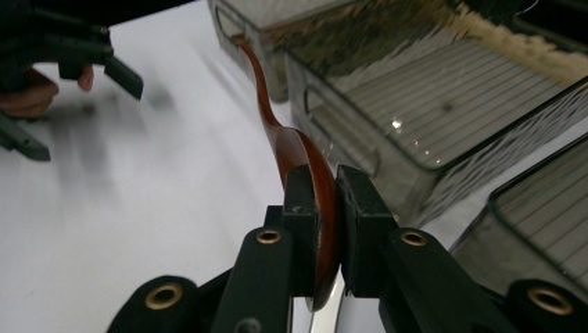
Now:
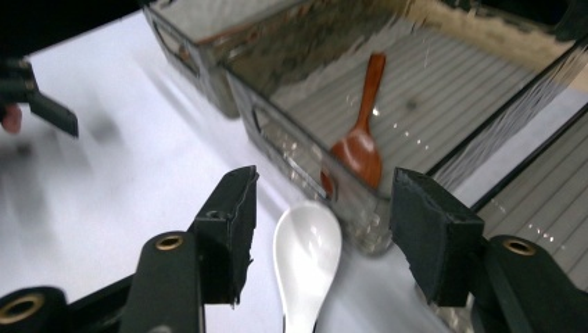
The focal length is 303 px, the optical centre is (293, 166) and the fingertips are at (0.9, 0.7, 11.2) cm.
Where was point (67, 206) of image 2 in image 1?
[124, 160]
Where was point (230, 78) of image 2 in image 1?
[288, 61]
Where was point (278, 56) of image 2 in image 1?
[329, 48]
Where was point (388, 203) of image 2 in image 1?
[431, 174]
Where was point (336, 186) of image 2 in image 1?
[378, 162]
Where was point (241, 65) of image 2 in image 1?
[298, 51]
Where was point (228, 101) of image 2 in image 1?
[276, 86]
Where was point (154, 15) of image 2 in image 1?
[219, 2]
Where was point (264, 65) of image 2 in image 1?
[316, 55]
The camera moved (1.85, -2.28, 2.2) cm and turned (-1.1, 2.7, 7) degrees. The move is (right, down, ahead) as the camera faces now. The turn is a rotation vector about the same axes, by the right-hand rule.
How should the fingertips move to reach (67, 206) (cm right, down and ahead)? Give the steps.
In image 1: (124, 160)
Lens distortion: small
With the camera's turn undone = (124, 160) rotated by (1.1, -2.7, -7) degrees = (105, 176)
Parallax in x = 105 - 67 = 38 px
Pixels from centre = 105 - 293 = -188 px
Depth = (focal length * move right - pixels from centre * move ahead) / parallax = (303 * 1.85 - (-188) * 2.2) / 38 = (560.55 - (-413.6)) / 38 = 974.15 / 38 = 25.6 cm
Right of the camera ≈ -19.3 cm
Down from the camera ≈ 3.4 cm
From the fingertips = (right, down, depth) - fingertips = (-19.3, 3.4, 25.6) - (0.9, 0.7, 11.2) = (-20.2, 2.7, 14.4) cm
Is that point where the fingertips would close? no
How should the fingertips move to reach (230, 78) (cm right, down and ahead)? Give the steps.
In image 1: (288, 61)
Lens distortion: small
With the camera's turn undone = (288, 61) rotated by (1.1, -2.7, -7) degrees = (260, 56)
Parallax in x = 260 - 230 = 30 px
Pixels from centre = 260 - 293 = -33 px
Depth = (focal length * move right - pixels from centre * move ahead) / parallax = (303 * 1.85 - (-33) * 2.2) / 30 = (560.55 - (-72.6)) / 30 = 633.15 / 30 = 21.1 cm
Right of the camera = (x - centre x) * depth / focal length = (230 - 293) * 21.1 / 303 = -4.4 cm
Down from the camera = (y - centre y) * depth / focal length = (78 - 166) * 21.1 / 303 = -6.1 cm
From the fingertips = (right, down, depth) - fingertips = (-4.4, -6.1, 21.1) - (0.9, 0.7, 11.2) = (-5.3, -6.8, 9.9) cm
Is that point where the fingertips would close? no
